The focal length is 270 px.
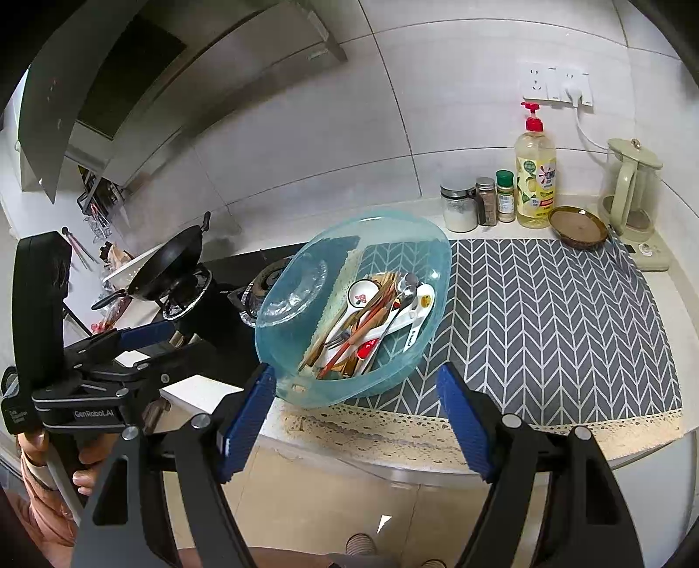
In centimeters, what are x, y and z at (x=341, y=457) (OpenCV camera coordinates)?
(-2.0, 20.1, 29.8)

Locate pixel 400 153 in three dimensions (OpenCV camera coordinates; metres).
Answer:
(0.097, -0.323, 0.530)

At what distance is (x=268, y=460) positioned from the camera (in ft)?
3.50

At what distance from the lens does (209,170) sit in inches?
26.05

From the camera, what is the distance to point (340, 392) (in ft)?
0.81

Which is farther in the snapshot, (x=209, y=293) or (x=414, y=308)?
(x=209, y=293)

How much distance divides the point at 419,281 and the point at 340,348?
195 mm

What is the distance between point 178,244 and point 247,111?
489 millimetres

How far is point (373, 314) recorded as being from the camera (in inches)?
16.31

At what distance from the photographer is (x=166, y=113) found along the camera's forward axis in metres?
0.40

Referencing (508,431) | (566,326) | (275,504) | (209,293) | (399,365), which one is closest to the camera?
(508,431)

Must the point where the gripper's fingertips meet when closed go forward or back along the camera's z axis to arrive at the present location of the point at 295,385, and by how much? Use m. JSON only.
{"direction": "forward", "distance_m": 0.136}

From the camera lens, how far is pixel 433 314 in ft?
0.94

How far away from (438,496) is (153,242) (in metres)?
1.67

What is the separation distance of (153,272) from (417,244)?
84.8 cm

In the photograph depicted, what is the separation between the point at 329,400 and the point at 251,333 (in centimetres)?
33.1

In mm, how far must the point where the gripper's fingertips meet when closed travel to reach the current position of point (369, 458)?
223

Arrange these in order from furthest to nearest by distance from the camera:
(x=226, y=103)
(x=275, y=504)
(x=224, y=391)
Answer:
(x=275, y=504) → (x=226, y=103) → (x=224, y=391)

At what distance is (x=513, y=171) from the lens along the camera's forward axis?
0.47 m

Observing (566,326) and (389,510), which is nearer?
(566,326)

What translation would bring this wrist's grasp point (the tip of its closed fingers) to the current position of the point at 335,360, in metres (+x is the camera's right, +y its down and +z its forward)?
(-0.031, 0.047, 0.229)

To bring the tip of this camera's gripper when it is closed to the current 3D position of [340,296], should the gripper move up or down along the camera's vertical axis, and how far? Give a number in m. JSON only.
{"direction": "up", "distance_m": 0.039}

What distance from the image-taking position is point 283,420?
0.35 meters

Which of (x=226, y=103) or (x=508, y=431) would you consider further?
(x=226, y=103)

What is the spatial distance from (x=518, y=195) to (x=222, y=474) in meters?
0.61

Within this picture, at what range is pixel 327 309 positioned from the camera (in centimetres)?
48.2

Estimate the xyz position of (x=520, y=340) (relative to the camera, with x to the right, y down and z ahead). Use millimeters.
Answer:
(232, 59, 328)
